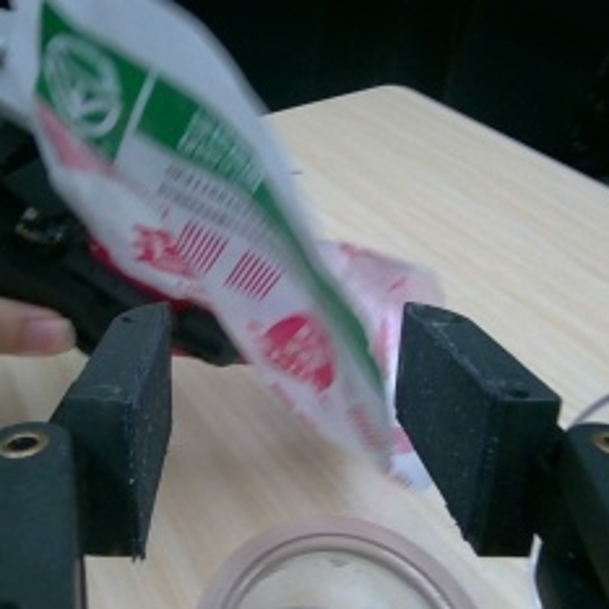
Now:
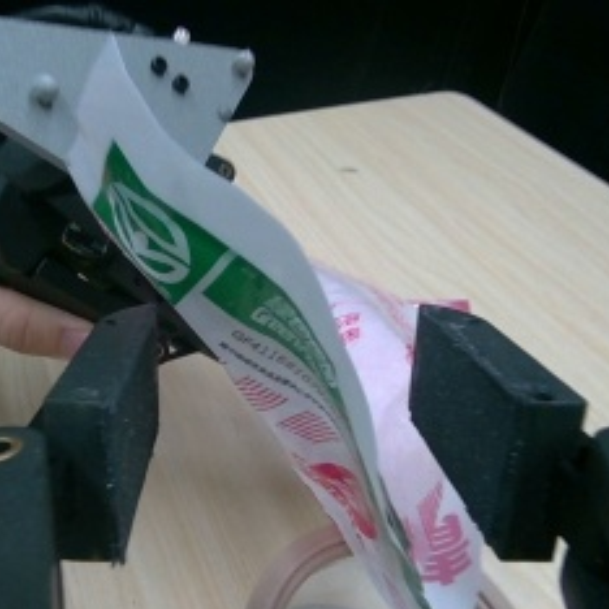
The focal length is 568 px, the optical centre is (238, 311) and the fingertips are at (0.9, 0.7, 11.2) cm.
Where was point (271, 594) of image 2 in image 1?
[223, 593]
